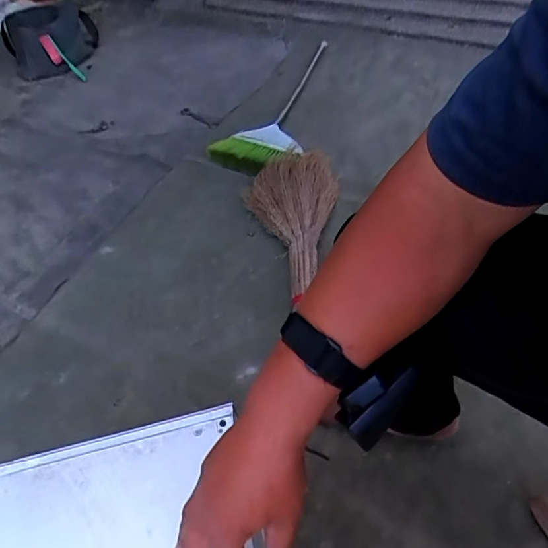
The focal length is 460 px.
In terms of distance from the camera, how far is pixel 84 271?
1056mm

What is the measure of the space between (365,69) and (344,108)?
203 mm

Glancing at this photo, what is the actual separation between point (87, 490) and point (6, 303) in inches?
28.05

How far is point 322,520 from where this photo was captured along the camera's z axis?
0.687 meters

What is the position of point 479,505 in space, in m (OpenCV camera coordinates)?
(0.305, 0.344, 0.688)

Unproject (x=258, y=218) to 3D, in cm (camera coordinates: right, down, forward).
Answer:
(-3.6, -12.6, 106.1)

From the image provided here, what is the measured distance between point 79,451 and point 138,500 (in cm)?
8.8

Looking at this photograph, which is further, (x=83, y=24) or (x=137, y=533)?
(x=83, y=24)

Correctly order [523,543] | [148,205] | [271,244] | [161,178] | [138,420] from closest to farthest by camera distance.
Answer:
1. [523,543]
2. [138,420]
3. [271,244]
4. [148,205]
5. [161,178]

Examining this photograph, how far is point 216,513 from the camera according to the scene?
355mm

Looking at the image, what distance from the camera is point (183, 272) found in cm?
103.1

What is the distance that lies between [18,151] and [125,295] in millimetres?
769

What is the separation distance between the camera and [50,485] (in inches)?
18.66

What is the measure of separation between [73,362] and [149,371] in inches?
6.36

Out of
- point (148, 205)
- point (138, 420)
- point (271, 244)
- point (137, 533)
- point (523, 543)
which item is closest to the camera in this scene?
point (137, 533)

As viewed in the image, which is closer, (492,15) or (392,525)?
(392,525)

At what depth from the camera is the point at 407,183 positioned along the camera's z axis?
305 mm

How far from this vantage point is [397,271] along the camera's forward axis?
12.31 inches

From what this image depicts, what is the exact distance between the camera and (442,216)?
301mm

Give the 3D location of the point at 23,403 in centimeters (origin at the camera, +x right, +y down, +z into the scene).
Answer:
(-46.7, 24.1, 86.4)

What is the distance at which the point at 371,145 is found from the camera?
119.0cm

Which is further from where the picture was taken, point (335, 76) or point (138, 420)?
point (335, 76)

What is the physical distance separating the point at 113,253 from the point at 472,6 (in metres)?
1.264
